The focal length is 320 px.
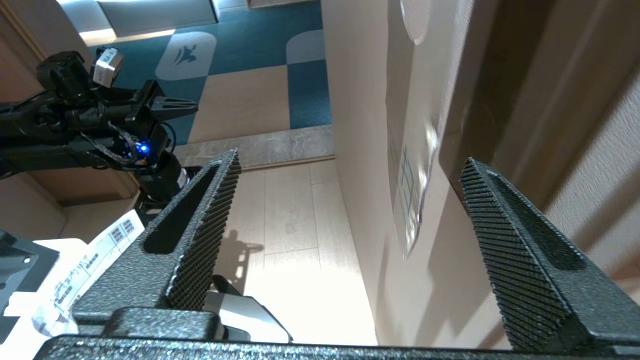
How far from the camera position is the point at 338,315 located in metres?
0.99

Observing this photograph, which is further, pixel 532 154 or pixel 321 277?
pixel 321 277

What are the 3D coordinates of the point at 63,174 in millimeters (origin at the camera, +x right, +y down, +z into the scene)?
(-1081, -27, 1346)

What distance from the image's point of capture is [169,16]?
2.78 meters

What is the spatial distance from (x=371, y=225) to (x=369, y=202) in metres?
0.06

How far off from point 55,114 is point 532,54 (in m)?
0.65

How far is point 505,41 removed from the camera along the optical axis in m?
0.13

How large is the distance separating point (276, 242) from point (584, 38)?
1.16m

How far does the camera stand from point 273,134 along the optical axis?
1.60 meters

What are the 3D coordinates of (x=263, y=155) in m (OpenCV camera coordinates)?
(-0.270, -0.121, 1.513)

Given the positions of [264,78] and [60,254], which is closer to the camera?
[60,254]

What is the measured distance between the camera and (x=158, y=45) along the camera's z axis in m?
2.69

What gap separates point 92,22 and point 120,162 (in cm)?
304.1

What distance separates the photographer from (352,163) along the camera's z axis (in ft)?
2.77

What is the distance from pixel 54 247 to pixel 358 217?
0.68 m

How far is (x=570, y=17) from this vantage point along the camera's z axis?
0.10 m

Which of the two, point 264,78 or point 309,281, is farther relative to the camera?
point 264,78

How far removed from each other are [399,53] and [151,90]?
0.52 m

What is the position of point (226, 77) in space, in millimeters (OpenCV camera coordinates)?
(-622, -680, 2118)

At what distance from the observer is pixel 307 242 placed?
3.870ft

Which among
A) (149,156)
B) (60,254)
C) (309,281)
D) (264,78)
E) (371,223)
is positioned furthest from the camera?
(264,78)

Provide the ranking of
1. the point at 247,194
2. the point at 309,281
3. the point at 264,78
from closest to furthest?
the point at 309,281, the point at 247,194, the point at 264,78

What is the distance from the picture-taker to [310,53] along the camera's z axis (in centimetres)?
219.7
